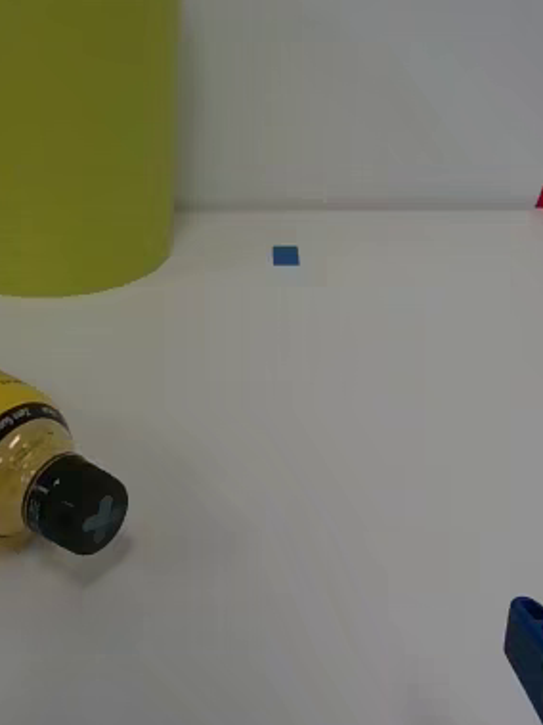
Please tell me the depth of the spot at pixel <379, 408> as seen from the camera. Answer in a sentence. The camera depth at the spot at pixel <379, 408> is 38.5 cm.
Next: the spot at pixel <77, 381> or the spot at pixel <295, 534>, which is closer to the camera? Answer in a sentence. Out of the spot at pixel <77, 381> and the spot at pixel <295, 534>, closest to the camera is the spot at pixel <295, 534>.
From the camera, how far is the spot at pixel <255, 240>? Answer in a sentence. In this image, the depth of the spot at pixel <255, 240> is roughly 59.5 cm.
